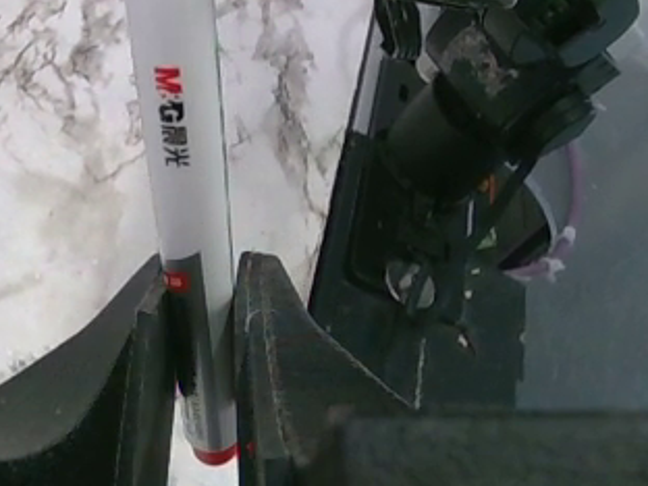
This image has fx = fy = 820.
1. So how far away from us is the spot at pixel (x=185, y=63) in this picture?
9.2 cm
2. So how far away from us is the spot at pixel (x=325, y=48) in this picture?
52.9 cm
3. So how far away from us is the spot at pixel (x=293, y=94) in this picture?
49.1 cm
